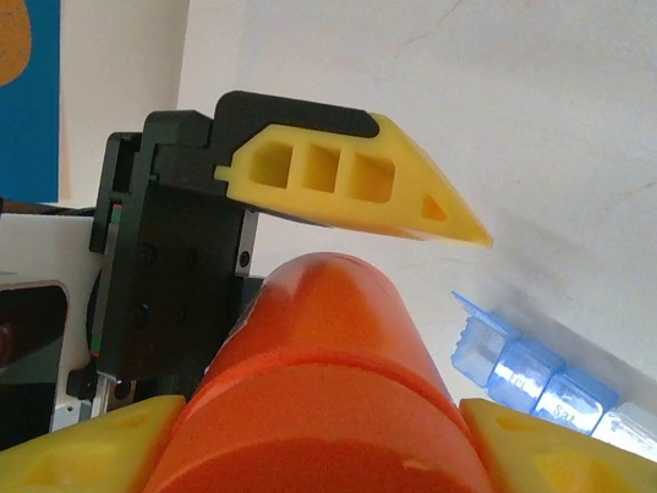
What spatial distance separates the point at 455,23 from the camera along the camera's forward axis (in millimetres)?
307

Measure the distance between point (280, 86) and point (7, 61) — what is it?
14.05 inches

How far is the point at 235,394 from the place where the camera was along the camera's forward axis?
2.55 inches

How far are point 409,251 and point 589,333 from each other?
0.426 ft

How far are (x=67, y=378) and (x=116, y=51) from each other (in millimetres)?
611

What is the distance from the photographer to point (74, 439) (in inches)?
2.80

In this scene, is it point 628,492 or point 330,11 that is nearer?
point 628,492

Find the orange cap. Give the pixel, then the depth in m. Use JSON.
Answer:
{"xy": [317, 447], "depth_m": 0.051}

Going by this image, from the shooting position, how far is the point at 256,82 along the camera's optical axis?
486mm

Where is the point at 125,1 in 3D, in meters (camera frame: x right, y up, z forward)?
(-0.258, 0.311, 0.600)

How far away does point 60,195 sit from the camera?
0.66 metres

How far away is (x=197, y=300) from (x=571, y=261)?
21.1cm

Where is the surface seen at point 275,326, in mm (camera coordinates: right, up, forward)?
(-9, -14, 85)

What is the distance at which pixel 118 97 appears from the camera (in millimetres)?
648

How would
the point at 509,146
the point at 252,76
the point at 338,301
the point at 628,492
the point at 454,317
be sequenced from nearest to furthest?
the point at 628,492 < the point at 338,301 < the point at 509,146 < the point at 454,317 < the point at 252,76

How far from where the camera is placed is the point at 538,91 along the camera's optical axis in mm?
271

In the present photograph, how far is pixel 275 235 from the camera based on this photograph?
48.2cm

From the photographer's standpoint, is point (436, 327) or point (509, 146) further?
point (436, 327)
